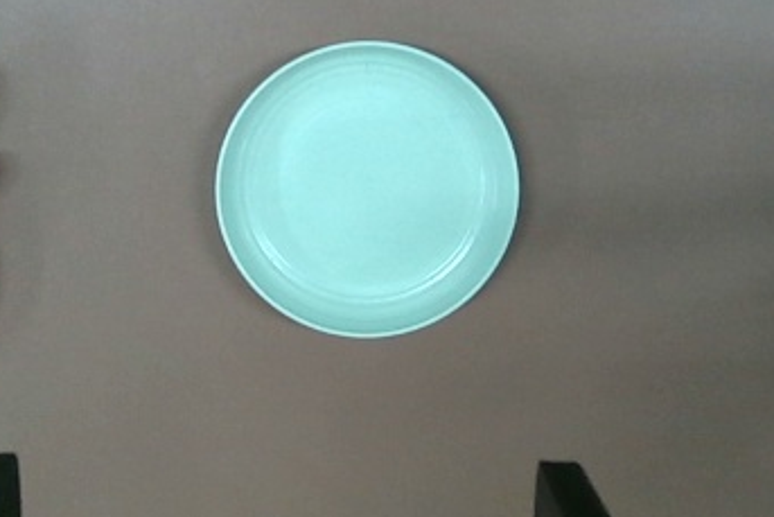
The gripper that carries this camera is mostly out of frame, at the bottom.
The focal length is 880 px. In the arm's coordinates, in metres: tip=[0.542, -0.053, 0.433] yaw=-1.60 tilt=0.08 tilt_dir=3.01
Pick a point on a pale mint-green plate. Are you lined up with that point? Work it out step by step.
Pale mint-green plate: pixel (364, 165)
Going straight down, the gripper lands at: (324, 168)
Error right in the picture ≈ 0.027 m
Error up in the picture ≈ 0.001 m
Picture right, in the arm's axes = (cos(yaw), sin(yaw)) = (cos(-1.60), sin(-1.60)) = (-0.029, -1.000)
Picture up, in the arm's axes = (-sin(yaw), cos(yaw)) = (1.000, -0.029)
Move = error right × picture right + error up × picture up = 0.027 × (-0.029, -1.000) + 0.001 × (1.000, -0.029) = (0.000, -0.027) m
Goal = tip + move = (0.542, -0.053) + (0.000, -0.027) = (0.542, -0.080) m
Length of the move = √(0.000² + (-0.027)²) = 0.027 m
Lined up (within 0.02 m)? 0.027 ≥ 0.02, so no
